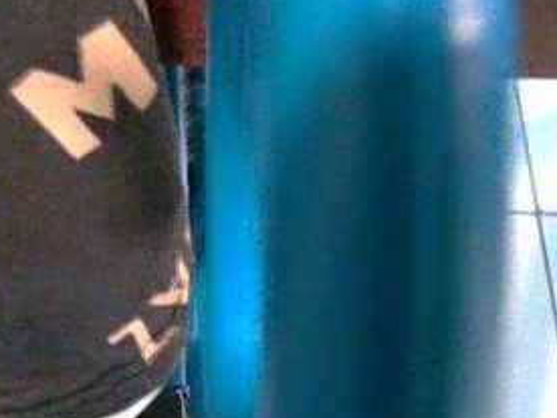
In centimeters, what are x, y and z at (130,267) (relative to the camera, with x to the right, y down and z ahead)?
(-2.3, 0.9, 12.4)

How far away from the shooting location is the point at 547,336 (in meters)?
0.79

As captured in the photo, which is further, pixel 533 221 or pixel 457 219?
pixel 533 221

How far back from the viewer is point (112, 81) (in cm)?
9.3

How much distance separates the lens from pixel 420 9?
4.7 cm

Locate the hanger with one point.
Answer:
(344, 235)

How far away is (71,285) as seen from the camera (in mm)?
119

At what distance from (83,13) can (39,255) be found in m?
0.04

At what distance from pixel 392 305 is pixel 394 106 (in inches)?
0.43

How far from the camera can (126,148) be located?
0.10 metres

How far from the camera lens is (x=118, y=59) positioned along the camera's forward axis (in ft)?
0.30

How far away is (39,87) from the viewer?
0.286 feet

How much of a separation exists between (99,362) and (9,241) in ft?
0.16

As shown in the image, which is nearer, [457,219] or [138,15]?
[457,219]

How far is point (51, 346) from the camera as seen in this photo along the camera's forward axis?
0.13m

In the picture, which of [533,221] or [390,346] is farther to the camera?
[533,221]

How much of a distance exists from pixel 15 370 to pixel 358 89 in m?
0.11

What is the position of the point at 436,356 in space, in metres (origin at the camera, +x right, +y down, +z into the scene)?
(0.009, 0.009, 0.049)
